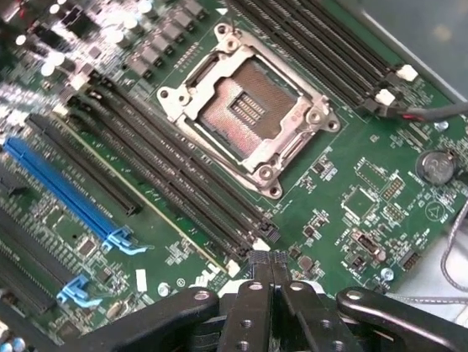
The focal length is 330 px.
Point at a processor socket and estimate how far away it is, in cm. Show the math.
Location: (243, 105)
Opposite edges: (197, 65), (297, 153)
Apparent size = √((297 − 197)² + (153 − 65)²) = 133 px
Actual size ≈ 8.4 cm
Distance = focal length × actual size ÷ apparent size = 330 × 8.4 ÷ 133 = 20.8 cm
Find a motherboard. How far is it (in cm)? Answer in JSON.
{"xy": [177, 130], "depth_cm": 21.1}
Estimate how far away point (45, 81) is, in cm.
21.6
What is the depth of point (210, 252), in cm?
20.5
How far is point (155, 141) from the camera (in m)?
0.21
